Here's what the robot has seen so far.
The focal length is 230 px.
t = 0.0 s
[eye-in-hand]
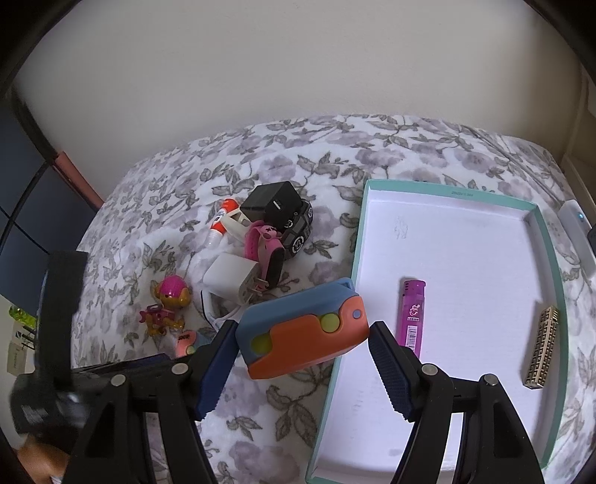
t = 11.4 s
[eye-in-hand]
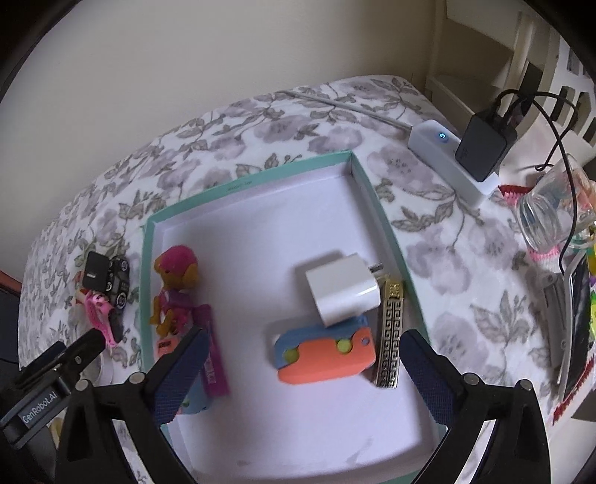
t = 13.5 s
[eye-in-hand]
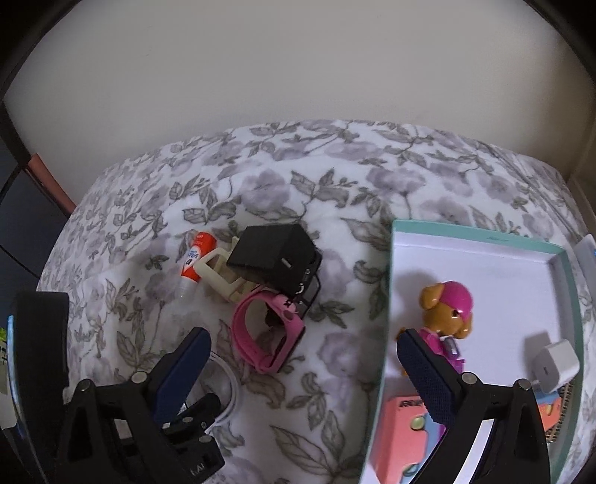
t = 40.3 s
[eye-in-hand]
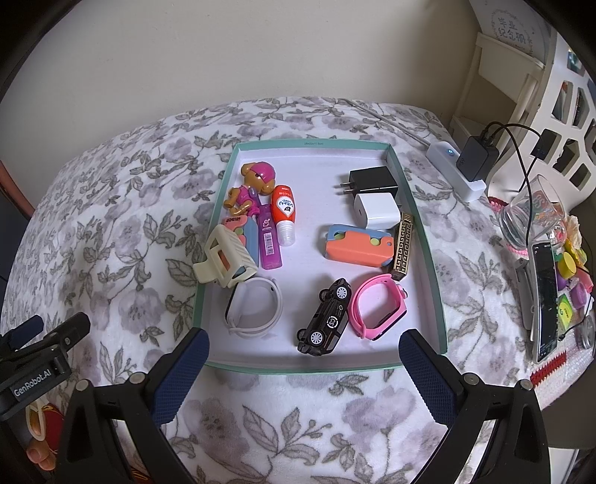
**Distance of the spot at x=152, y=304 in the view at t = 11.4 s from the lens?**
18.9 centimeters

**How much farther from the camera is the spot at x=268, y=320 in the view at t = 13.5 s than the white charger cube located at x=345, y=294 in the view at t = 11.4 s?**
2.3 centimeters

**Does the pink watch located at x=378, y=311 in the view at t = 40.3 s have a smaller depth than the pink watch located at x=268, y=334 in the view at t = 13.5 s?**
No

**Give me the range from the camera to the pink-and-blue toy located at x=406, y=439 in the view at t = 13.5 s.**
10.2 centimeters

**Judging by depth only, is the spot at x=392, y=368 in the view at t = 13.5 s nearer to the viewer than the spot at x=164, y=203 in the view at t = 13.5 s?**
Yes

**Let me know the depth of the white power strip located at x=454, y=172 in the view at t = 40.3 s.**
27.9 centimeters

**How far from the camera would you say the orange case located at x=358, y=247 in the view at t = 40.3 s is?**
22.0 centimeters

